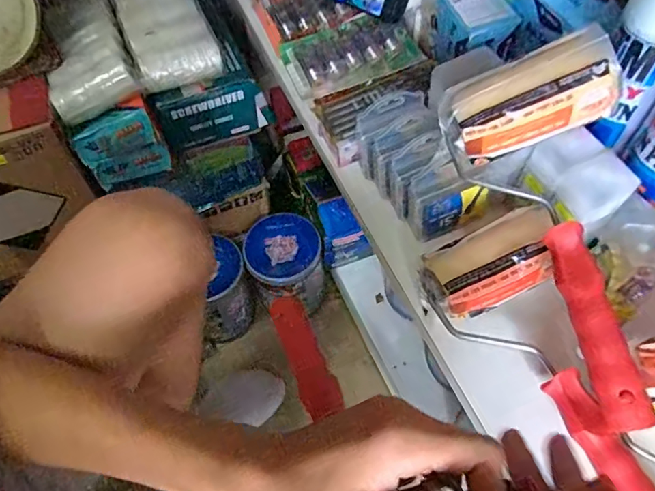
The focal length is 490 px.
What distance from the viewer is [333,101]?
53.6 cm

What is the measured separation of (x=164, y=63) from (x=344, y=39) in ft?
0.664

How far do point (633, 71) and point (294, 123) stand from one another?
22.05 inches

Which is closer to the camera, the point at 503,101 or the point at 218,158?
the point at 503,101

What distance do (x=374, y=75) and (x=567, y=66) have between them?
0.216 metres

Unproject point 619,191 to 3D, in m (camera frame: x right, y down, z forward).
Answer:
(0.216, -0.040, 0.383)

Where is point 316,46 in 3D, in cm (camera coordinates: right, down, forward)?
(-1.4, -22.3, 55.5)

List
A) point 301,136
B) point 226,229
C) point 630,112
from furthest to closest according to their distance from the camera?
point 301,136 → point 226,229 → point 630,112

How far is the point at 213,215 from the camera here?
0.718 metres

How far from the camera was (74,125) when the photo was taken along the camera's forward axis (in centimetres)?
53.5

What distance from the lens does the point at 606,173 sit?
38.7 cm

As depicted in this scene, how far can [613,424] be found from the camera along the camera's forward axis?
338 millimetres

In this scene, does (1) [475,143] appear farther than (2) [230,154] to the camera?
No

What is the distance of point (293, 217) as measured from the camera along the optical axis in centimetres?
74.9

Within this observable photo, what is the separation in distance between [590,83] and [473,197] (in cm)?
12.7

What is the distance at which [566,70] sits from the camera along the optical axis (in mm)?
364

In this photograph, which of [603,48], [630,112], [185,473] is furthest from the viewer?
[630,112]

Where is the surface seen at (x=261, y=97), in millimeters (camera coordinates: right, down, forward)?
(-83, -183, 604)

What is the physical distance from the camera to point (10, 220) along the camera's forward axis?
55.9 cm

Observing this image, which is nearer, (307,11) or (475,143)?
(475,143)

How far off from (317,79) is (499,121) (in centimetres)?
21.8

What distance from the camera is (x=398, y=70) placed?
1.773ft

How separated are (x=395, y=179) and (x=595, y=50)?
173 millimetres
